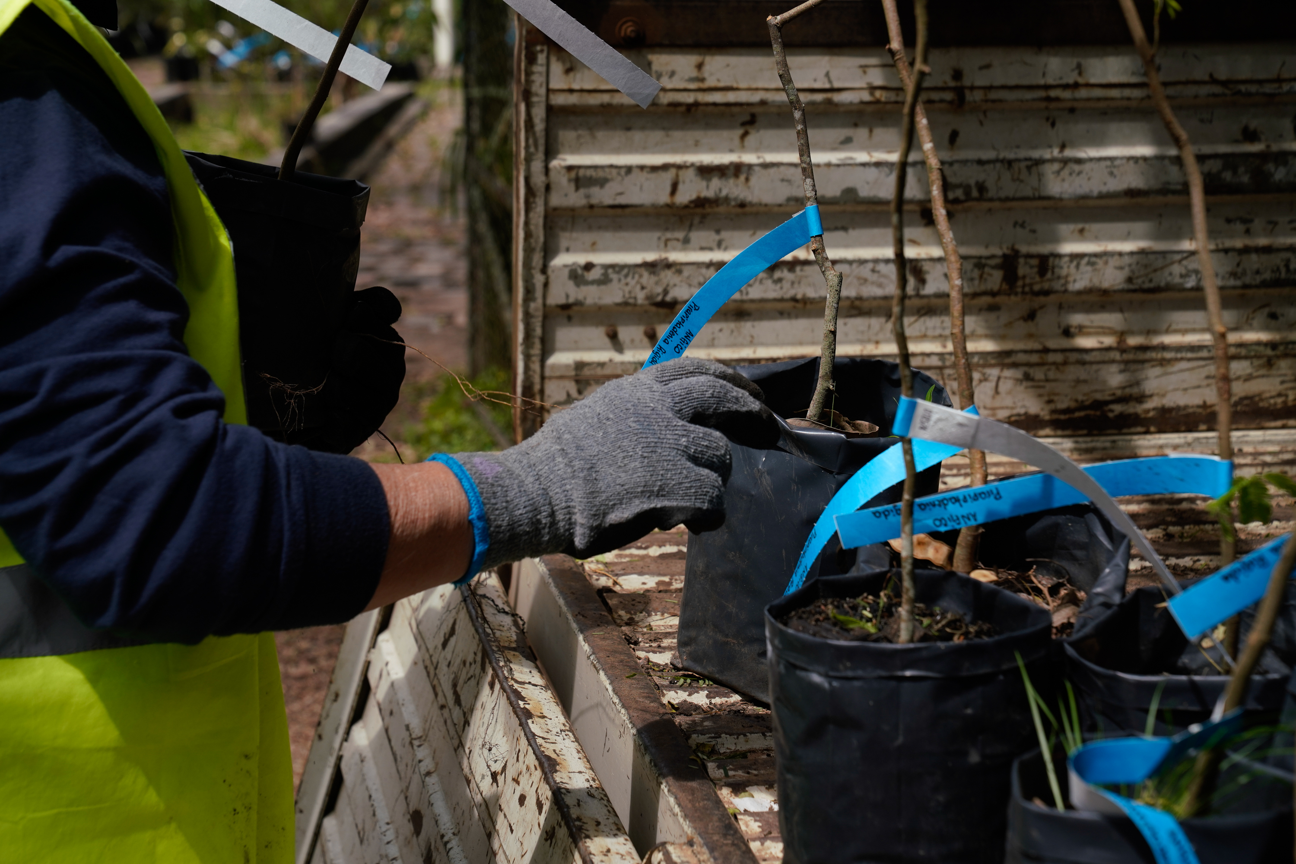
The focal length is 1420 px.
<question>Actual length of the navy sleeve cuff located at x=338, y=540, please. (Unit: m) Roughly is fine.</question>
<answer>0.10m.</answer>
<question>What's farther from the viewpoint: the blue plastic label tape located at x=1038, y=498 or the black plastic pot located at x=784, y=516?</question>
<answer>The black plastic pot.</answer>
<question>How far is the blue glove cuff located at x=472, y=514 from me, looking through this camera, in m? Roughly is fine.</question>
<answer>0.86m.</answer>
